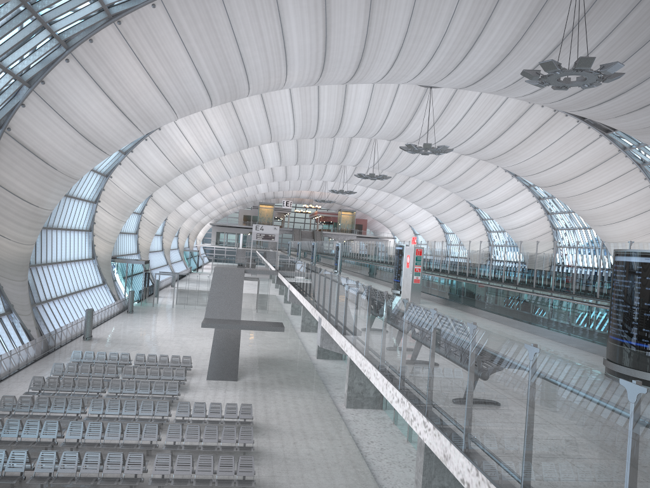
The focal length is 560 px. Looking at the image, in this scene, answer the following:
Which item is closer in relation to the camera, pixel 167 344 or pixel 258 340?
pixel 167 344

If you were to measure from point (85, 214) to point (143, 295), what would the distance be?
1132cm

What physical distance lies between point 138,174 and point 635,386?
45.1m

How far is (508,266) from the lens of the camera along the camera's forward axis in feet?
57.4

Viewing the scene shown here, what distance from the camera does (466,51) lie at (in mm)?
29265

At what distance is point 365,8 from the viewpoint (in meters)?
25.7

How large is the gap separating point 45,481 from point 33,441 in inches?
115

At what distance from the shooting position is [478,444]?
4305 millimetres

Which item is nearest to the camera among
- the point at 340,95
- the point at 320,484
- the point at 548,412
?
the point at 548,412

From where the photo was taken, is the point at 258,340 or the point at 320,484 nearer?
the point at 320,484

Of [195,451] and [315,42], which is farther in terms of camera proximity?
[315,42]

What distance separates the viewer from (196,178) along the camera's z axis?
63.0 meters

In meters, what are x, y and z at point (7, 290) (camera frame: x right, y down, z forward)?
(-15.76, 2.29, 27.97)

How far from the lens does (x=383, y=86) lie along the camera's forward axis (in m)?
42.7

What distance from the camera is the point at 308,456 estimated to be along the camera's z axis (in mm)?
17610

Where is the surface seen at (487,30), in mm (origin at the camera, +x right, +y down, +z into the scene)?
(7974, -10461, 27570)

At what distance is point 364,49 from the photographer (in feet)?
92.9

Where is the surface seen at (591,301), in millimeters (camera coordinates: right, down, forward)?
(6048, 1305, 12785)

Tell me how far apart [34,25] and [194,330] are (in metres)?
23.8

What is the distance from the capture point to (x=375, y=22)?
2656 centimetres

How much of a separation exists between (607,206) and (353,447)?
41815 mm

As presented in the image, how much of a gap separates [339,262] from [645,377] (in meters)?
26.0

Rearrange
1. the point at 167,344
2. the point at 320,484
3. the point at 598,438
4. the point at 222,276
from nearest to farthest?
1. the point at 598,438
2. the point at 320,484
3. the point at 222,276
4. the point at 167,344
